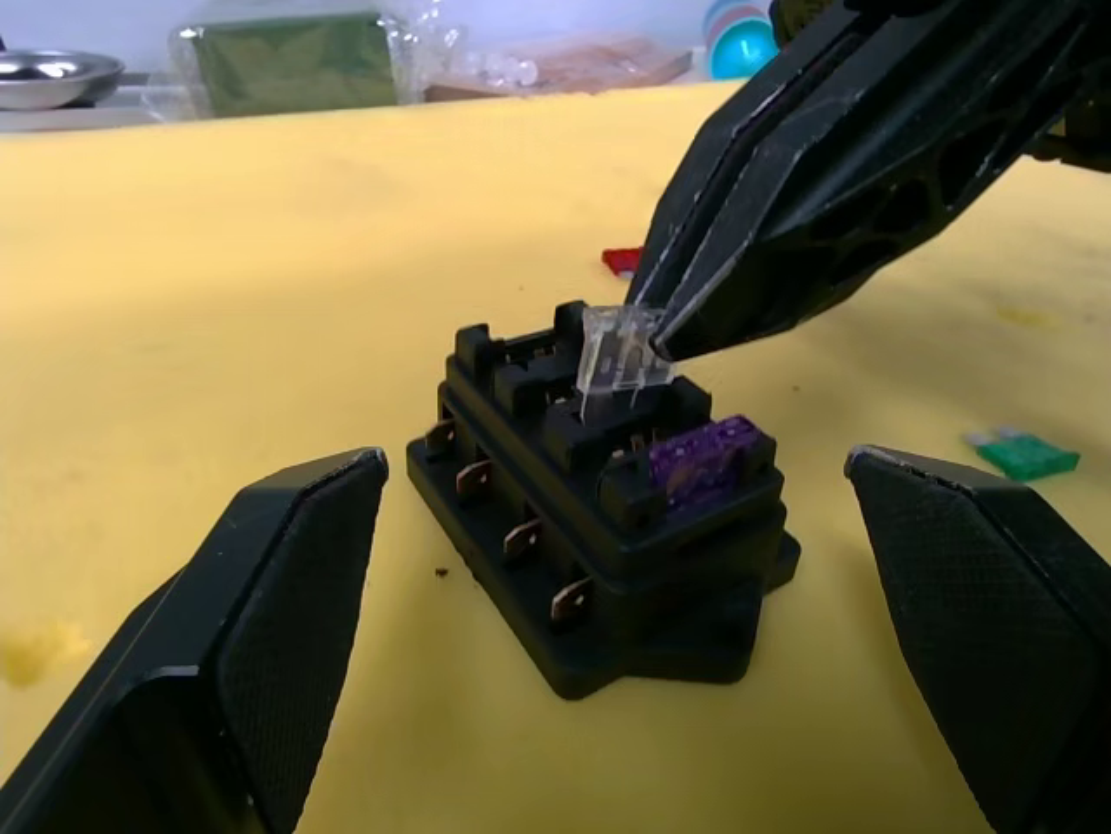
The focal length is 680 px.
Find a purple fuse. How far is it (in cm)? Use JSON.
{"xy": [696, 464], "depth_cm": 9.9}
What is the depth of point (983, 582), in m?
0.071
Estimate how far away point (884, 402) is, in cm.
17.3
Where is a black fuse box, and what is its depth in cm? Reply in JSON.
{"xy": [615, 582], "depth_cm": 10.0}
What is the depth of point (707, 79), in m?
0.632
